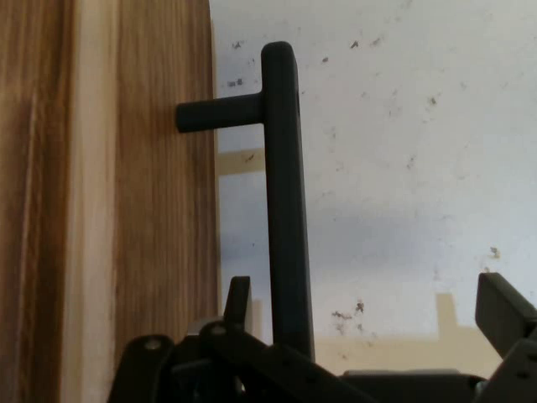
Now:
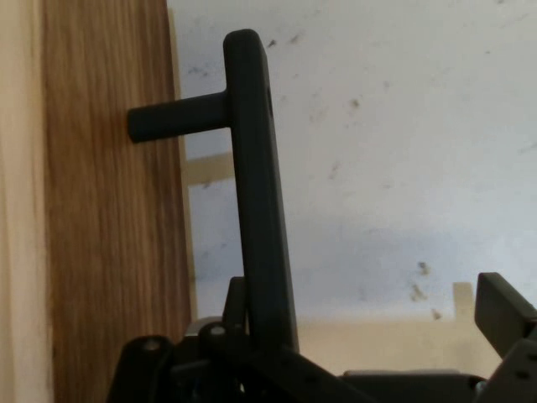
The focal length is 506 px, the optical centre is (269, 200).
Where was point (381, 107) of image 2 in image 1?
[458, 105]
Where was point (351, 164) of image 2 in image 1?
[428, 155]
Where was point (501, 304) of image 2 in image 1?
on the gripper
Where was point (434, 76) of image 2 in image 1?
[508, 80]
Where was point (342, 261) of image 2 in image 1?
[417, 243]
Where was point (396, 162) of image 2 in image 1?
[471, 155]
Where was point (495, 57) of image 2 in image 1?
out of view
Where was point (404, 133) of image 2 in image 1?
[479, 129]
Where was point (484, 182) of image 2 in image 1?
out of view
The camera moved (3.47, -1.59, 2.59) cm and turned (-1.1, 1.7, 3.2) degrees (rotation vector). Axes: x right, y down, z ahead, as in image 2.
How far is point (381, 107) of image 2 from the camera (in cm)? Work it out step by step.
Same point in image 1: (458, 105)
Lens distortion: small
With the camera's turn undone = (458, 105) rotated by (1.1, -1.7, -3.2) degrees = (436, 86)
Disparity in x = 436 - 381 = 55 px
Pixels from centre = 436 - 269 = 167 px
Depth = (focal length · move right - pixels from centre · move ahead) / disparity = (506 · 3.47 - 167 · 2.59) / 55 = (1755.82 - 432.53) / 55 = 1323.29 / 55 = 24.1 cm
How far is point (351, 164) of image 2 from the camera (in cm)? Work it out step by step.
Same point in image 1: (428, 155)
Lens distortion: small
With the camera's turn undone = (428, 155) rotated by (1.1, -1.7, -3.2) degrees = (409, 137)
Disparity in x = 409 - 351 = 58 px
Pixels from centre = 409 - 269 = 140 px
Depth = (focal length · move right - pixels from centre · move ahead) / disparity = (506 · 3.47 - 140 · 2.59) / 58 = (1755.82 - 362.6) / 58 = 1393.22 / 58 = 24.0 cm
